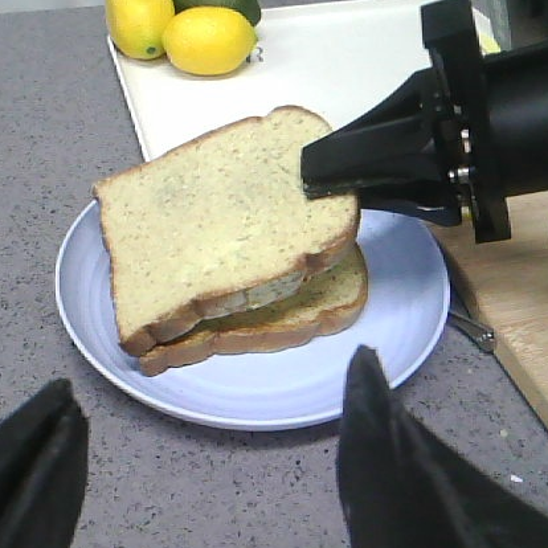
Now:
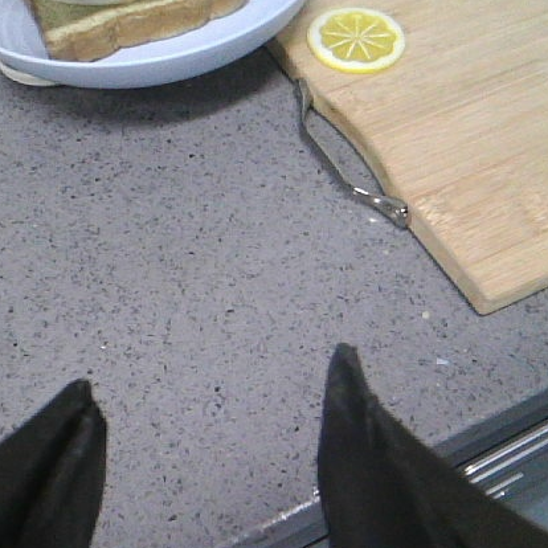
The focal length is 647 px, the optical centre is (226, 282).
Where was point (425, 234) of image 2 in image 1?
[509, 359]
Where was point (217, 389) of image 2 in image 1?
[298, 463]
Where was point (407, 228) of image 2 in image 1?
[491, 353]
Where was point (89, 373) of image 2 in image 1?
hidden
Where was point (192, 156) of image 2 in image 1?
hidden
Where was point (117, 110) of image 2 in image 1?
hidden
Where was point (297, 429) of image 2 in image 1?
hidden
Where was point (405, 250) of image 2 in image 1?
[488, 372]
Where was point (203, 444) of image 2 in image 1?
[278, 509]
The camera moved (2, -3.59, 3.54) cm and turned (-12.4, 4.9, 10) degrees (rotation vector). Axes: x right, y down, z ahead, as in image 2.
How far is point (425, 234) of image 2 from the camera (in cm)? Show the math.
Match in image 1: (509, 359)
Lens distortion: small
With the camera's turn undone = (509, 359) rotated by (12.4, -4.9, -10) degrees = (443, 174)
Shift in y = 174 − 234 = -60 px
Pixels from centre = 174 − 282 = -108 px
Depth = (focal length × move down − pixels from centre × move ahead) ÷ shift = (647 × (-3.59) − (-108) × 3.54) ÷ (-60) = (-2322.73 − (-382.32)) ÷ (-60) = -1940.41 ÷ (-60) = 32.3 cm
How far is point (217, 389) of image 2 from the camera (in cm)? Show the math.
Match in image 1: (298, 463)
Lens distortion: small
With the camera's turn undone = (298, 463) rotated by (12.4, -4.9, -10) degrees = (258, 309)
Shift in y = 309 − 389 = -80 px
Pixels from centre = 309 − 282 = 27 px
Depth = (focal length × move down − pixels from centre × move ahead) ÷ shift = (647 × (-3.59) − 27 × 3.54) ÷ (-80) = (-2322.73 − 95.58) ÷ (-80) = -2418.31 ÷ (-80) = 30.2 cm
